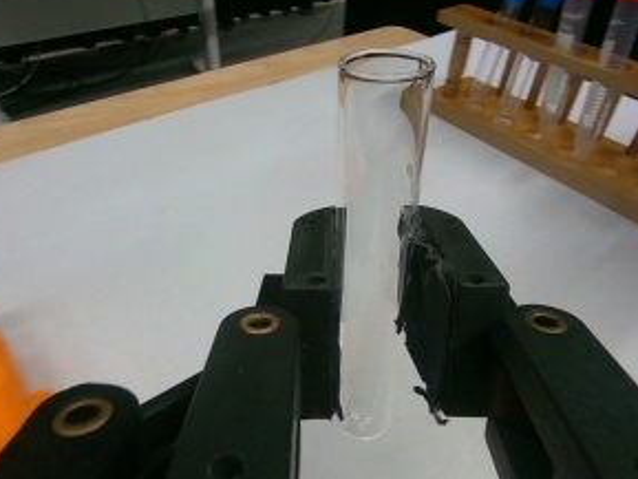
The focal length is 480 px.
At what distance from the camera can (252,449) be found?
50 mm

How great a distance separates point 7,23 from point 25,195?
143.4 cm

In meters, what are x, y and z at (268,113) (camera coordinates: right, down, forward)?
(-0.043, -0.108, 0.409)

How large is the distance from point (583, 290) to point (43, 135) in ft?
1.398

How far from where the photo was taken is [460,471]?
196 millimetres

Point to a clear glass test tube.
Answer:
[380, 175]

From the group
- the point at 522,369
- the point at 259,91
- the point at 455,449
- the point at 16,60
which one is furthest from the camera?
the point at 16,60

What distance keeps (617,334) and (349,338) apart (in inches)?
8.82

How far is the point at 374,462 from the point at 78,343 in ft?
0.492

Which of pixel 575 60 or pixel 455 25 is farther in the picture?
pixel 455 25

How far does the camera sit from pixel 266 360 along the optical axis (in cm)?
6.3

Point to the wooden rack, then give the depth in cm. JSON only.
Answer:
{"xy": [634, 175], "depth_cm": 33.8}

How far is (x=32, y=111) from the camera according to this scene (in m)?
1.618

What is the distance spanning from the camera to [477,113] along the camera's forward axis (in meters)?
0.399

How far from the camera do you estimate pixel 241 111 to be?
16.20 inches

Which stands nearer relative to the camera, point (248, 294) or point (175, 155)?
point (248, 294)

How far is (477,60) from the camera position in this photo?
518 mm

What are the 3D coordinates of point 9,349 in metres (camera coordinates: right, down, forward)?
(-0.147, 0.052, 0.230)

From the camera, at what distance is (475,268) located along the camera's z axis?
73mm
